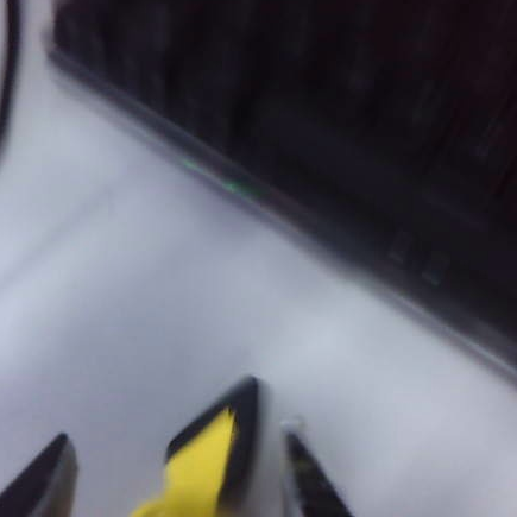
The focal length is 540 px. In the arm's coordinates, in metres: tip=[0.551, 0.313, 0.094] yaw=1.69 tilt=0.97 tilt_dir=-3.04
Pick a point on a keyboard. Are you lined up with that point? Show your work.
Keyboard: at (410, 92)
Going straight down, the gripper lands at: (193, 451)
Offset right in the image ~ 0.054 m
Offset up in the image ~ 0.084 m
Image right, in the arm's axes = (cos(yaw), sin(yaw)) = (cos(1.69), sin(1.69)) = (-0.119, 0.993)
Image up, in the arm's axes = (-sin(yaw), cos(yaw)) = (-0.993, -0.119)
Move = offset right * image right + offset up * image up = 0.054 * (-0.119, 0.993) + 0.084 * (-0.993, -0.119) = (-0.090, 0.044) m
Target = tip + move = (0.551, 0.313) + (-0.090, 0.044) = (0.461, 0.357) m
Length of the move = sqrt((-0.090)**2 + 0.044**2) = 0.100 m
Lined up (within 0.02 m)? 0.100 >= 0.02, so no
